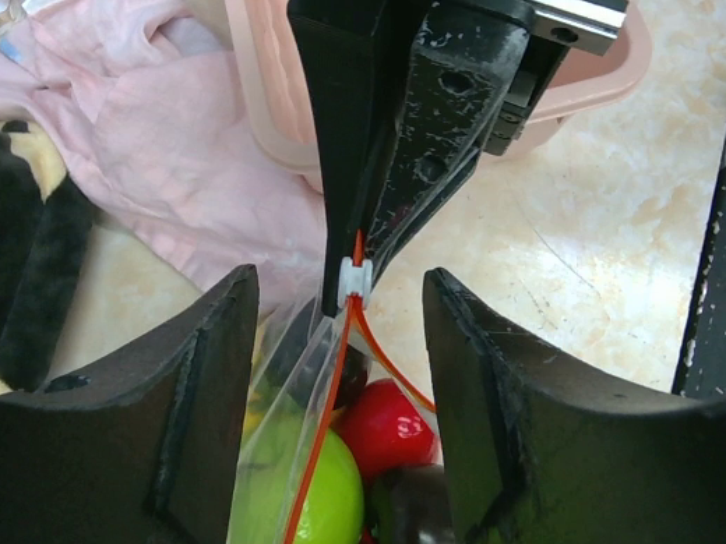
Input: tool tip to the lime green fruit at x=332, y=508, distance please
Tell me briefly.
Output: Estimated at 15.2cm.
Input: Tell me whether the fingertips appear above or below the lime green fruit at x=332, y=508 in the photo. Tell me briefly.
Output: The fingertips appear above the lime green fruit at x=332, y=508 in the photo.
